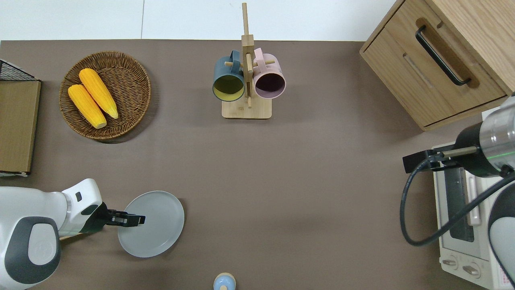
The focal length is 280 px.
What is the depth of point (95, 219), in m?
0.613
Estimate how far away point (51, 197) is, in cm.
54.2
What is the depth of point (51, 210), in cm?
52.7
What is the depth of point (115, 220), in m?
0.654
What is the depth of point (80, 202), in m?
0.566
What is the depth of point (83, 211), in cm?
56.2
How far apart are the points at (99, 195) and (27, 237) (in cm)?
14.0
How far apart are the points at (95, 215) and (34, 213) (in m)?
0.128
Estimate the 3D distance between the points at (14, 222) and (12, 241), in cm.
3.3
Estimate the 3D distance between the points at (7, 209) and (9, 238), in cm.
4.9
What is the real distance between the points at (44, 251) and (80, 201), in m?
0.113
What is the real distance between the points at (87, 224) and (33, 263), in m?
0.147
